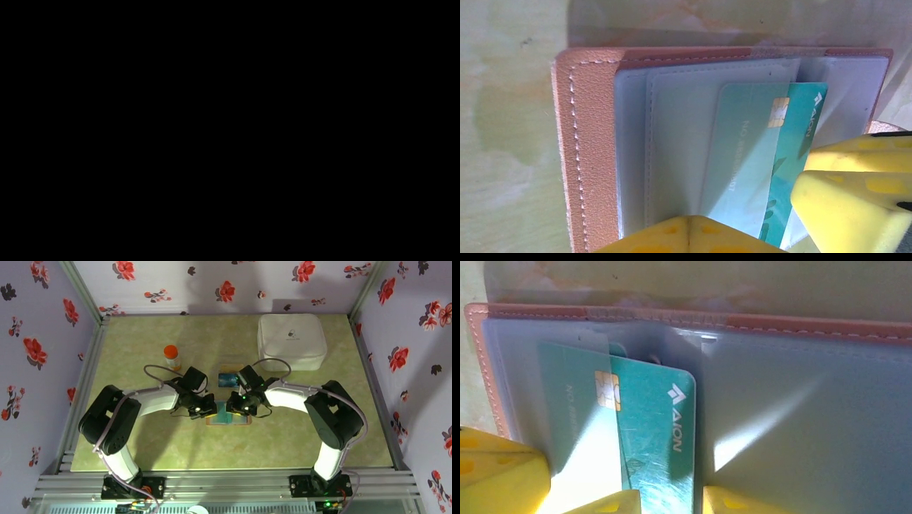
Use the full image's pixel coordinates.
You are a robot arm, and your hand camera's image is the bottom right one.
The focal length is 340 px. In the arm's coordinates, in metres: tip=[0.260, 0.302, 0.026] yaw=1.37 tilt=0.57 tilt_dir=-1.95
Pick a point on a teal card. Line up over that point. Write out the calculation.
Teal card: at (659, 423)
Going straight down, the gripper lands at: (676, 499)
Gap right in the picture ≈ -0.004 m
Gap up in the picture ≈ 0.023 m
Picture right, in the arm's axes = (cos(yaw), sin(yaw)) = (cos(1.37), sin(1.37)) = (0.199, 0.980)
Picture up, in the arm's axes = (-sin(yaw), cos(yaw)) = (-0.980, 0.199)
Move = gap right × picture right + gap up × picture up = -0.004 × (0.199, 0.980) + 0.023 × (-0.980, 0.199) = (-0.023, 0.001) m
Target = tip + move = (0.260, 0.302) + (-0.023, 0.001) = (0.237, 0.303) m
Distance to move = √((-0.023)² + 0.001²) = 0.023 m
Lined up before moving (within 0.02 m)? 0.023 ≥ 0.02, so no
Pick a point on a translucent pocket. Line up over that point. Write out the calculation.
Translucent pocket: at (570, 397)
Going straight down, the gripper lands at: (676, 499)
Gap right in the picture ≈ -0.036 m
Gap up in the picture ≈ 0.024 m
Picture right, in the arm's axes = (cos(yaw), sin(yaw)) = (cos(1.37), sin(1.37)) = (0.199, 0.980)
Picture up, in the arm's axes = (-sin(yaw), cos(yaw)) = (-0.980, 0.199)
Move = gap right × picture right + gap up × picture up = -0.036 × (0.199, 0.980) + 0.024 × (-0.980, 0.199) = (-0.031, -0.031) m
Target = tip + move = (0.260, 0.302) + (-0.031, -0.031) = (0.229, 0.271) m
Distance to move = √((-0.031)² + (-0.031)²) = 0.044 m
Lined up before moving (within 0.02 m)? 0.044 ≥ 0.02, so no
